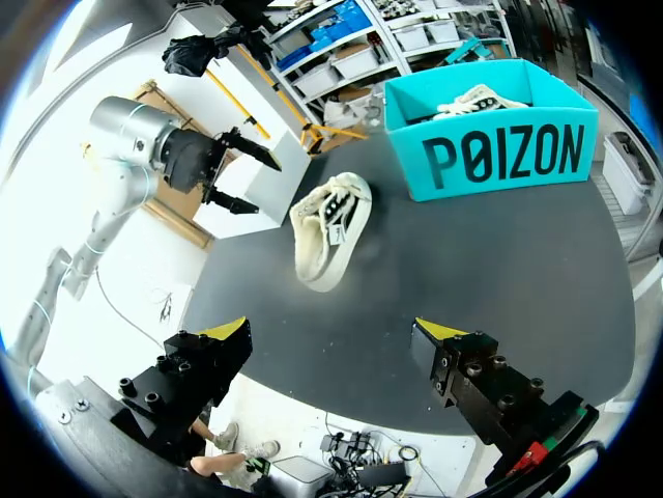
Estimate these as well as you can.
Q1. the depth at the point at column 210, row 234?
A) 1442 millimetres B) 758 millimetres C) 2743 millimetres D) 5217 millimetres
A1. A)

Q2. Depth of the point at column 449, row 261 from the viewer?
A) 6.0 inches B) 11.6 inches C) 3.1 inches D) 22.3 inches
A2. B)

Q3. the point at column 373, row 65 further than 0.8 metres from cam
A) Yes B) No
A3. A)

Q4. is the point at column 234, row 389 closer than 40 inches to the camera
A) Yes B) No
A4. B)

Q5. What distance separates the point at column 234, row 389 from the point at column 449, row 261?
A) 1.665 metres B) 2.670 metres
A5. A)

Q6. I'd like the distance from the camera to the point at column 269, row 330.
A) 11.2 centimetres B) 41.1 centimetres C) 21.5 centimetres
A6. B)

